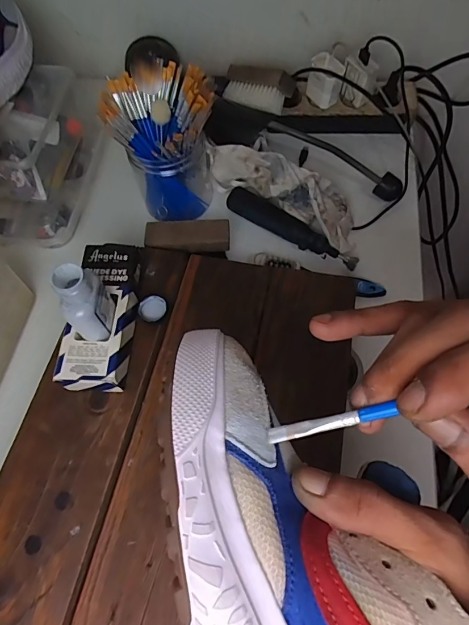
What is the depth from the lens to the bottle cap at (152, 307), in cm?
40.6
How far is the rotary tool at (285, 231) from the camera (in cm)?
48.5
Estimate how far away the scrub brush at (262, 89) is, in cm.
52.5
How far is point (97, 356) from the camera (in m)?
0.371
